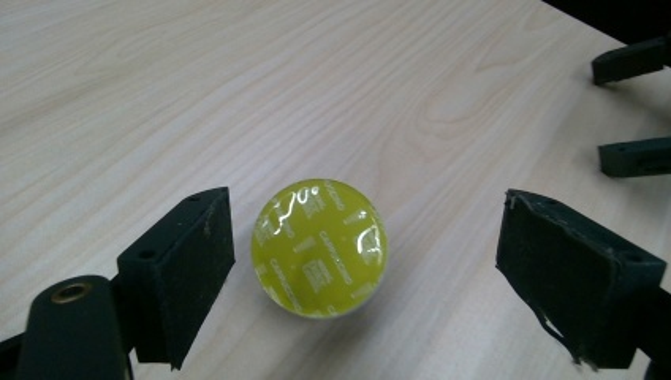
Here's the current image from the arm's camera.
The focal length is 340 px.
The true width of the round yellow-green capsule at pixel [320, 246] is 5.3 cm.
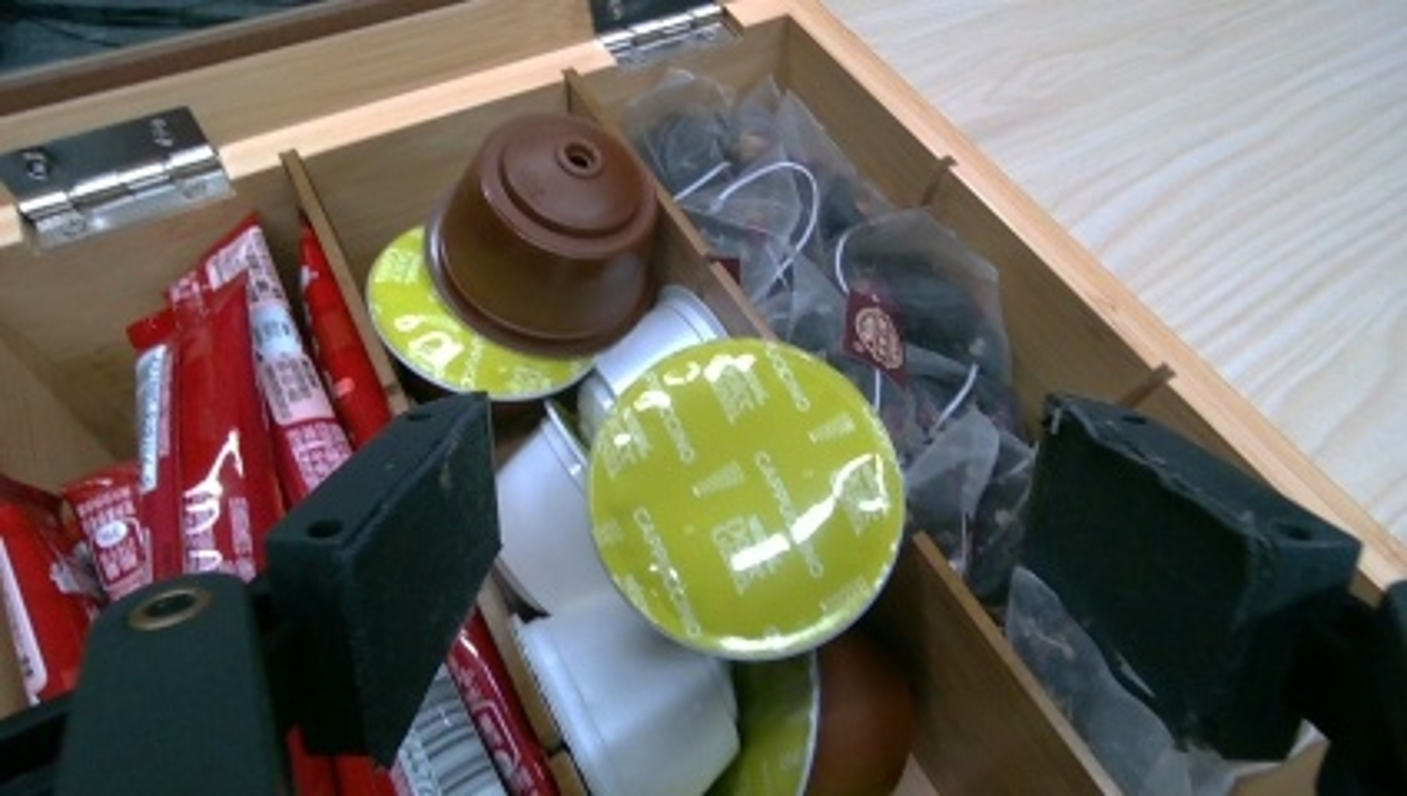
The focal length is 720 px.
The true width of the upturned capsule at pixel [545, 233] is 4.6 cm.
